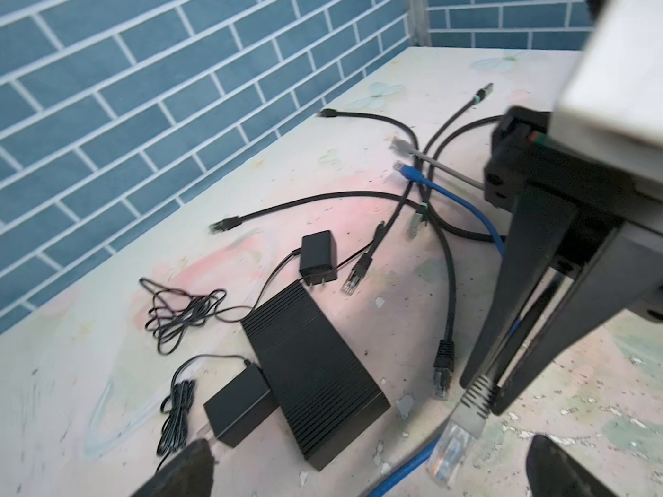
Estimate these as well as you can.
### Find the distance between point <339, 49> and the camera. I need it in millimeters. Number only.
677

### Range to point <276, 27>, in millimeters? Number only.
588

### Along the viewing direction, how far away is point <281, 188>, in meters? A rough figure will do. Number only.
0.50

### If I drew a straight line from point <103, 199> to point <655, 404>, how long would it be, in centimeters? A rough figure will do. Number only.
67

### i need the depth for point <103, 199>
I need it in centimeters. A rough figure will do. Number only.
53

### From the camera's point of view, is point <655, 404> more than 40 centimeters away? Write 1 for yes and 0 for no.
0

